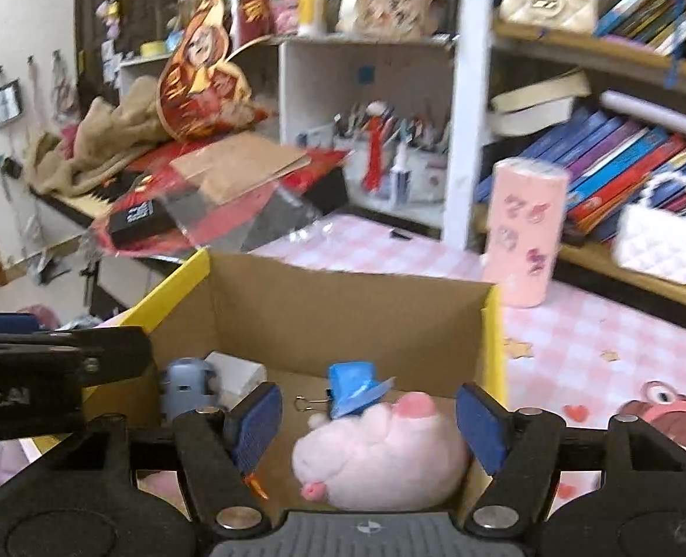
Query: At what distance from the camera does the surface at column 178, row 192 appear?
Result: 66.9 centimetres
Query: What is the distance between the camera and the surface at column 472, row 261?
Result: 59.8 centimetres
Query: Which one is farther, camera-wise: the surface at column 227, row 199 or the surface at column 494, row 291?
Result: the surface at column 227, row 199
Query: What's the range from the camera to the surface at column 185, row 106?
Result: 84.7 centimetres
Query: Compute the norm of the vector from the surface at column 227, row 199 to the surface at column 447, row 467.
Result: 53.6 centimetres
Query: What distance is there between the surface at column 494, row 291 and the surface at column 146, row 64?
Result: 130.5 centimetres
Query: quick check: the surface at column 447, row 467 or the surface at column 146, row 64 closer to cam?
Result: the surface at column 447, row 467
